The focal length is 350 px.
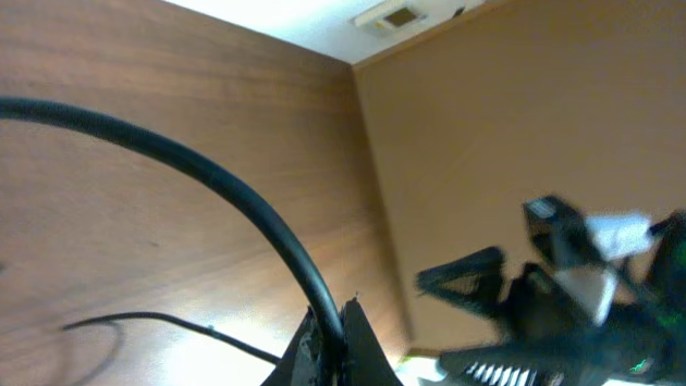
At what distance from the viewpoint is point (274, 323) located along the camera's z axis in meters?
0.584

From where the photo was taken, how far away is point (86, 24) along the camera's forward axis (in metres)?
0.427

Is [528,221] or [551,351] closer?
[551,351]

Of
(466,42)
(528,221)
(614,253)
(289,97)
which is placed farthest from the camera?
(466,42)

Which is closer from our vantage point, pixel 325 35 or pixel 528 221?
pixel 528 221

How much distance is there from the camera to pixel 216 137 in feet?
1.824

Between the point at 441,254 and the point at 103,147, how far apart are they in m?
0.769

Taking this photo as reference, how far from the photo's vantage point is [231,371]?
1.640ft

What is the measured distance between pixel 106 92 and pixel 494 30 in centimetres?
77.1

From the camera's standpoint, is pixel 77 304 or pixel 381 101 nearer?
pixel 77 304

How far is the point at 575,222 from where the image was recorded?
0.708ft

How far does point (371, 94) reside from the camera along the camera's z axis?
0.978m

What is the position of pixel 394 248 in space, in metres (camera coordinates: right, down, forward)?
(0.145, 0.156, 0.994)

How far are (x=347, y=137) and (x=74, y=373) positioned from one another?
693 millimetres

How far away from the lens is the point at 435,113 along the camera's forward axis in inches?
34.97

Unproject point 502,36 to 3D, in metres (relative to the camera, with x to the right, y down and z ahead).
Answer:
(0.357, -0.351, 0.787)

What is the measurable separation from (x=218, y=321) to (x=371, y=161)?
1.996 ft

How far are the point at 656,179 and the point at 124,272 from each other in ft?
2.957

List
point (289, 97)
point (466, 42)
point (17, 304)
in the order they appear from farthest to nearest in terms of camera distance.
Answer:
point (466, 42) → point (289, 97) → point (17, 304)

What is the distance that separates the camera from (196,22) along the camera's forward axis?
1.863 ft

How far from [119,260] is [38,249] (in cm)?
7.6

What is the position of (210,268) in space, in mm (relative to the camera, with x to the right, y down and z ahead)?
(-189, 108, 505)

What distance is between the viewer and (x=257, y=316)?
55.6cm
